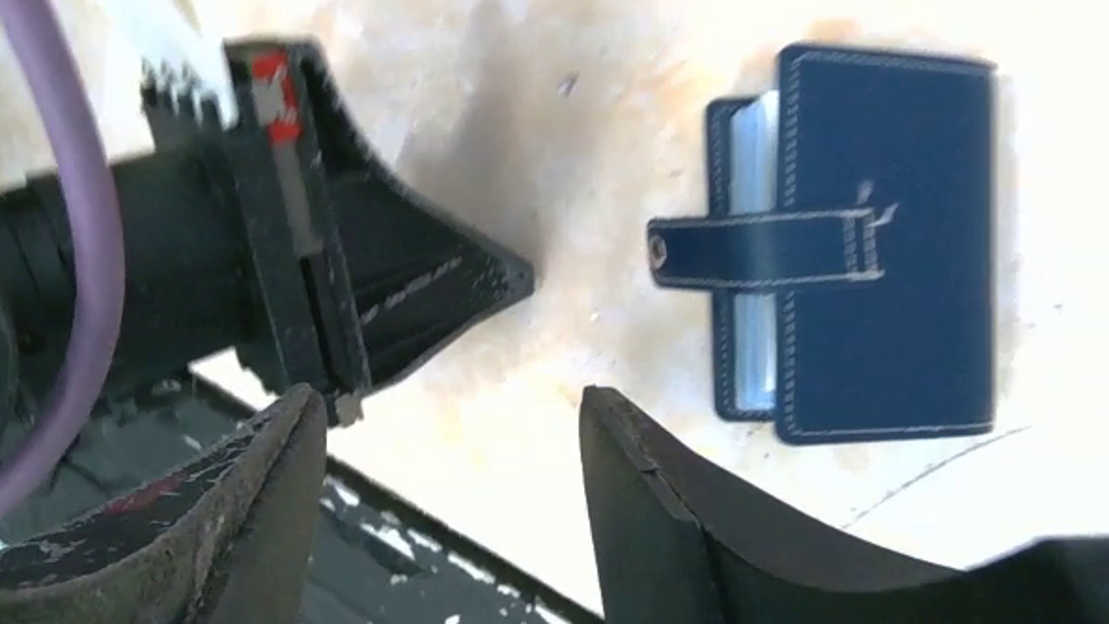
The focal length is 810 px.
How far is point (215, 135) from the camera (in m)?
0.186
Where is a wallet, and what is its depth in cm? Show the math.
Position in the image: (835, 251)
Endpoints: (821, 45), (821, 441)
Apparent size = 441 - 45 = 396 px
Real size ~ 10.5 cm
Distance = focal length * real size / apparent size = 810 * 10.5 / 396 = 21.5 cm
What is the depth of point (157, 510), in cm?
8.8
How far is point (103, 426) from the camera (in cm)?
35.6
